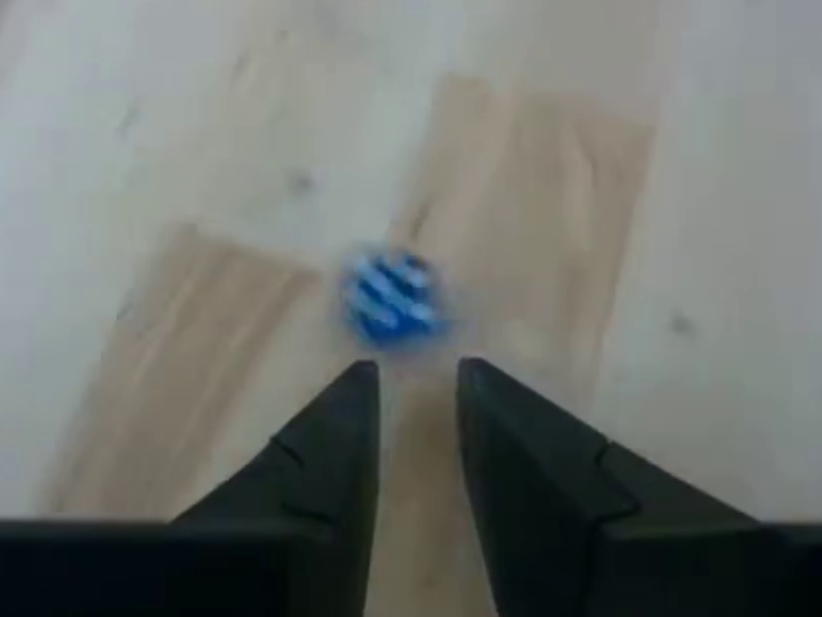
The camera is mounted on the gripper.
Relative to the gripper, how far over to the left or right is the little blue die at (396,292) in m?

left by 0.004

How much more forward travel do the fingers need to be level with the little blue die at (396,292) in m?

0.007

